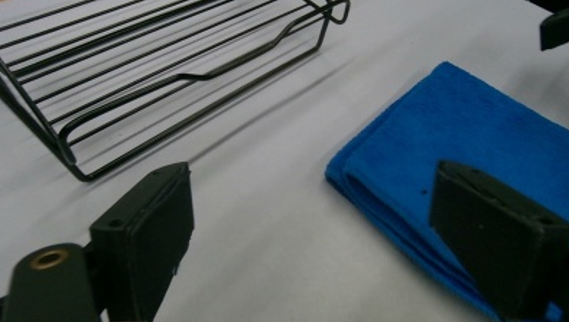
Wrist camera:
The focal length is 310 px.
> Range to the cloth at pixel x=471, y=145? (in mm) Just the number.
204
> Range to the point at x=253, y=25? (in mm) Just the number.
266
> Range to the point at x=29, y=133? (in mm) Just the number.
181
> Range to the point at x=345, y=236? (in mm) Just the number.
172
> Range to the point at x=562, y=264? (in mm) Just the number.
65
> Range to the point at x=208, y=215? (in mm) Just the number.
168
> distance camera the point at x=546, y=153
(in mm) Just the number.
204
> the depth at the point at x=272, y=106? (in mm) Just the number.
217
